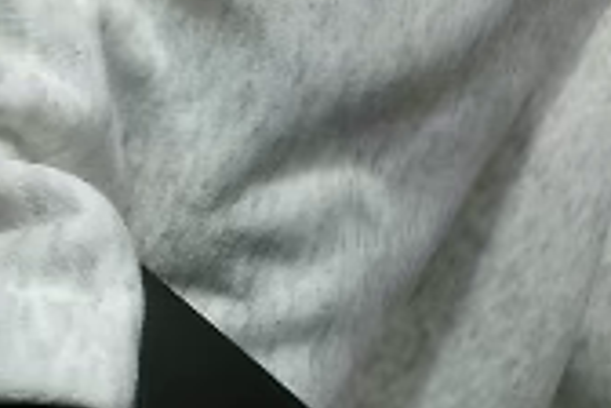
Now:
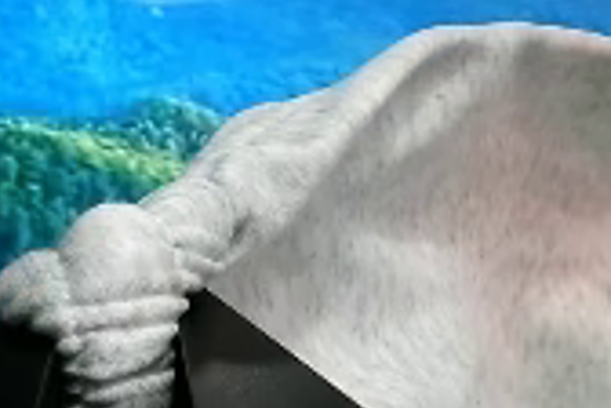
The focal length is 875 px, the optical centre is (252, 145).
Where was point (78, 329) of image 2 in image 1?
moved
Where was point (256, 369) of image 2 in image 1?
on the gripper
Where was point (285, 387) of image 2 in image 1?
on the gripper
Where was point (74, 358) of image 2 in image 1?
moved
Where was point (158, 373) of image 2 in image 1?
moved
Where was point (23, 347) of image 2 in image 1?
on the gripper
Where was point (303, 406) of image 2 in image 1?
on the gripper
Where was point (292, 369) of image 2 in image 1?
on the gripper
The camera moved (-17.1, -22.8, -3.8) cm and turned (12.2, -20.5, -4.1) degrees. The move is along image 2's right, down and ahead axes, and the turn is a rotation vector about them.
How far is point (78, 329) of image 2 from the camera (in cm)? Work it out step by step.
Same point in image 1: it moved, so can't triangulate
Depth by eye ~ 11.8 cm
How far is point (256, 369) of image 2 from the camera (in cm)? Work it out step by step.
Same point in image 1: it moves with the camera, so can't triangulate
Depth by eye ~ 11.6 cm
